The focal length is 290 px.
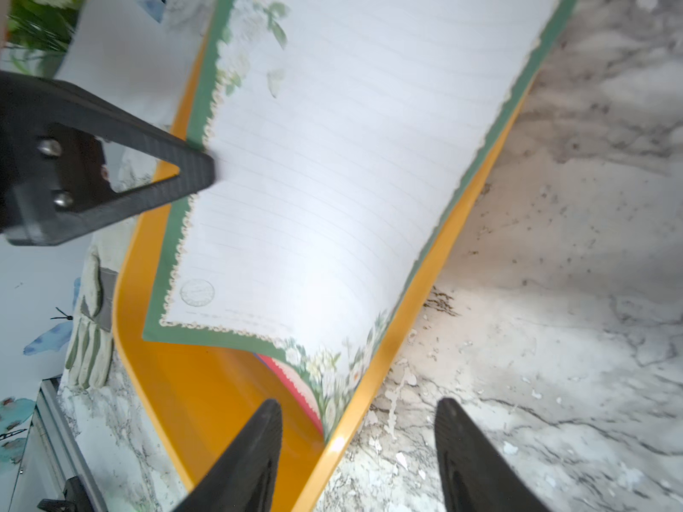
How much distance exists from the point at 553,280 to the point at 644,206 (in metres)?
0.052

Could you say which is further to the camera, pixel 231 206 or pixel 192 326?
pixel 192 326

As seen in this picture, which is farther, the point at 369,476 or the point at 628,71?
the point at 369,476

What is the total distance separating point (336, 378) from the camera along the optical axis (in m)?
0.164

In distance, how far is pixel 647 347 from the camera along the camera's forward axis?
13.1cm

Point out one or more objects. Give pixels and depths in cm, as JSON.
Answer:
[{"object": "storage box", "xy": [204, 399], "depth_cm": 22.8}]

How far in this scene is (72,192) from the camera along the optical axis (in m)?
0.119

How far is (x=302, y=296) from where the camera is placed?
0.169 meters

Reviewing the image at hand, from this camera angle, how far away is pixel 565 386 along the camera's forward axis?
0.146 m

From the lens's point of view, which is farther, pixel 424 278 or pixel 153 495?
pixel 153 495

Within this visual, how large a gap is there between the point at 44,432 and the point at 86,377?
191 mm

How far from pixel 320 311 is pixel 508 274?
0.367ft

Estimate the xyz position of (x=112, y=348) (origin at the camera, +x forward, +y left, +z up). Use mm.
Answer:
(405, 314, -119)

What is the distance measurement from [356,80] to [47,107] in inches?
4.56

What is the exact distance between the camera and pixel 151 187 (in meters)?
0.132

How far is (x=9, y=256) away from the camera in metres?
0.451

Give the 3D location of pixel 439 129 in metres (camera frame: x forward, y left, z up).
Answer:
(0.120, -0.041, 0.050)

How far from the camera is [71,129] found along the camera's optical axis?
115mm
